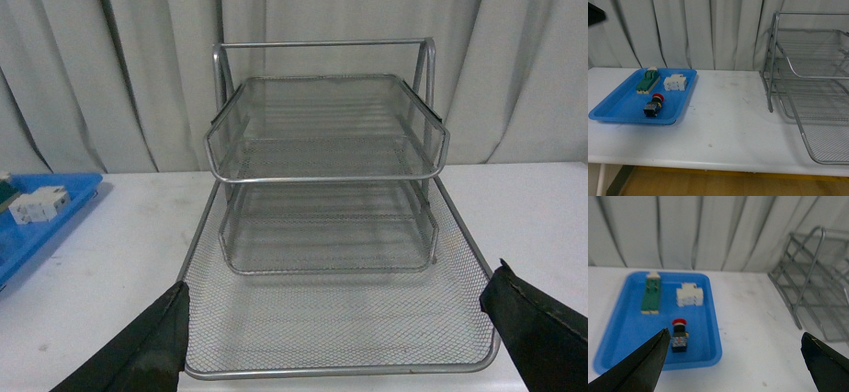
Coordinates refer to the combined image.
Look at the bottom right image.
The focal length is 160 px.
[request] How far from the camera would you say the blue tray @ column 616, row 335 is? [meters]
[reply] 0.387 meters
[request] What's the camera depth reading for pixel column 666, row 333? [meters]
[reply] 0.095 meters
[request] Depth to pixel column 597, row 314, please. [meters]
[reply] 0.428 meters
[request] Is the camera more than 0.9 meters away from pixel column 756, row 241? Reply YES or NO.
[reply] NO
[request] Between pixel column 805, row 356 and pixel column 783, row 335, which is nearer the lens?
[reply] pixel column 805, row 356
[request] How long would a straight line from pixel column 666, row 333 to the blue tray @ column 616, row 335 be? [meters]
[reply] 0.368 meters
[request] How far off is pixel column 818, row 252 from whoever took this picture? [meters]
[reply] 0.436 meters
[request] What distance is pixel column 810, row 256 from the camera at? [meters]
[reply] 0.480 meters
